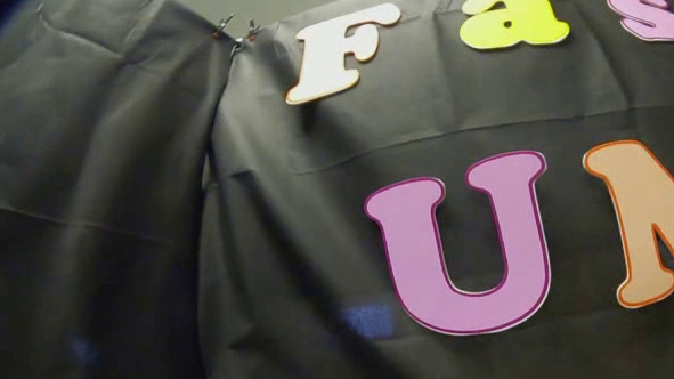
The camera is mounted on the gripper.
[request] Given the point at (x=173, y=125) and the point at (x=567, y=153), return the one closer to the camera.
[reply] The point at (x=567, y=153).
[request] Find the depth of the point at (x=488, y=121). (Unit: cm)
[reply] 56.2 cm.
[request] The point at (x=439, y=27) is how far from the camera in cm?
[reply] 67.5 cm.
[request] Range to the point at (x=322, y=320) in cm?
[reply] 59.6 cm.
[request] Less than 70 cm from the camera: is that where the point at (x=601, y=114) is? Reply YES or NO.
[reply] YES.
